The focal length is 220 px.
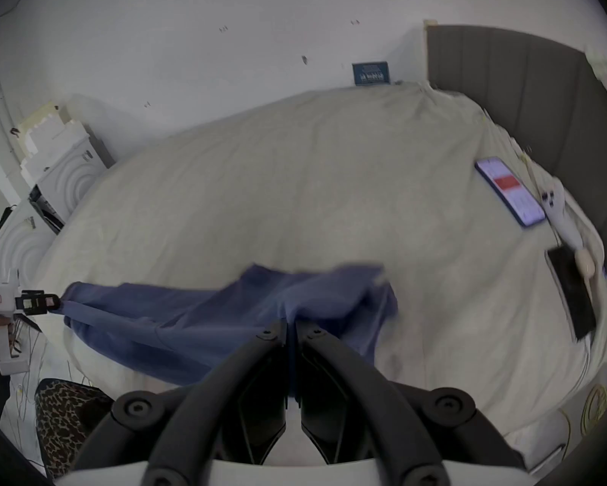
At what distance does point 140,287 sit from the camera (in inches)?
12.39

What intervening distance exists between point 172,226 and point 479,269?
0.544 metres

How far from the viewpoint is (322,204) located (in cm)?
34.8

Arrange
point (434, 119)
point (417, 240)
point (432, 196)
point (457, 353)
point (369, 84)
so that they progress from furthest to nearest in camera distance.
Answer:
point (369, 84), point (434, 119), point (432, 196), point (417, 240), point (457, 353)

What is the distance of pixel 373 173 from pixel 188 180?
46.8 cm

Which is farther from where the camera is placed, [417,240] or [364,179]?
[364,179]

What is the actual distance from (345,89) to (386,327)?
995mm

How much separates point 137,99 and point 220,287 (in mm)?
1424

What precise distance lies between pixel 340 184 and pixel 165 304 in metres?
0.354

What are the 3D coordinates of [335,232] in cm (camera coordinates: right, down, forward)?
(4.6, -1.4, 30.9)

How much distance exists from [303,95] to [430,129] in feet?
2.231

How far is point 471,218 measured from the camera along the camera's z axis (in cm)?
26.0

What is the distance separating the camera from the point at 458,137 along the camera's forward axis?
368mm

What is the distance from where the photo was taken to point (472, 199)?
0.909 feet

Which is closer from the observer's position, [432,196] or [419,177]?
[432,196]

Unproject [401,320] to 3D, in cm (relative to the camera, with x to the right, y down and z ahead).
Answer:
(10.9, 8.7, 21.6)

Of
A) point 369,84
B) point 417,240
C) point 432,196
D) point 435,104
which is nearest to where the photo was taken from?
point 417,240

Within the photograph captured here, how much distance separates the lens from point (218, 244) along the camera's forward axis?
1.136 ft

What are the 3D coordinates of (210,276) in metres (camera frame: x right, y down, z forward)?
(-0.141, 0.054, 0.308)

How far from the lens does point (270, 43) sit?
2.321 feet

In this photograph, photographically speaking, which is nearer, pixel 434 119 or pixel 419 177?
pixel 419 177

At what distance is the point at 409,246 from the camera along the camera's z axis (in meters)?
0.266

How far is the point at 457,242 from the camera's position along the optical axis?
0.811ft
